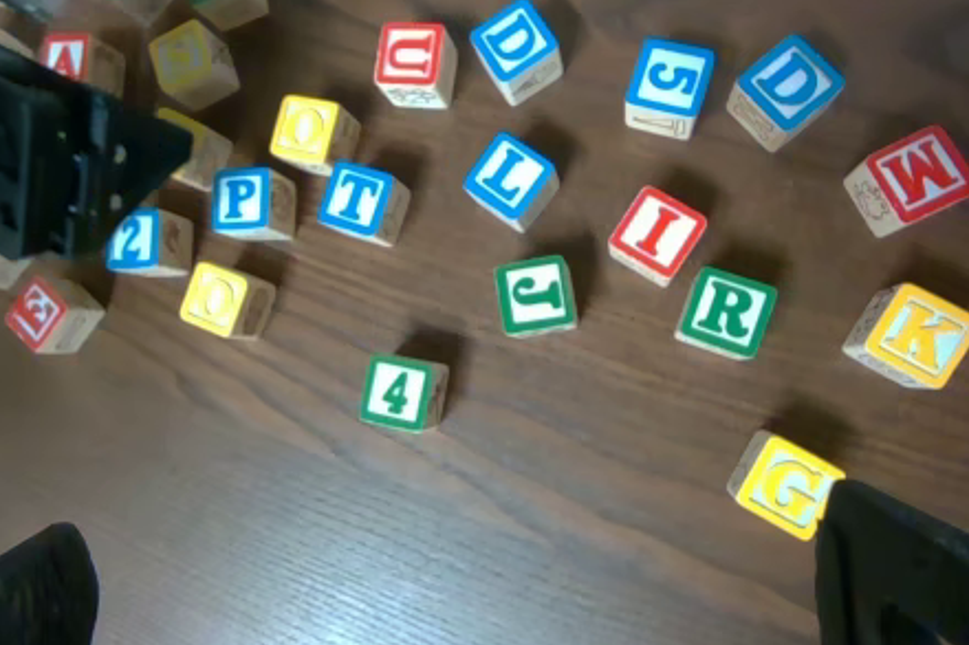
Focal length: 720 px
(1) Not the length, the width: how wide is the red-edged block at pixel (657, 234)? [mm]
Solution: 29 millimetres
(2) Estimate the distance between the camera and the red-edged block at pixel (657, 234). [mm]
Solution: 292 millimetres
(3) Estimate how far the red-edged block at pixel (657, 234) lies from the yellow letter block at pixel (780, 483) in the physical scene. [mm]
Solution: 107 millimetres
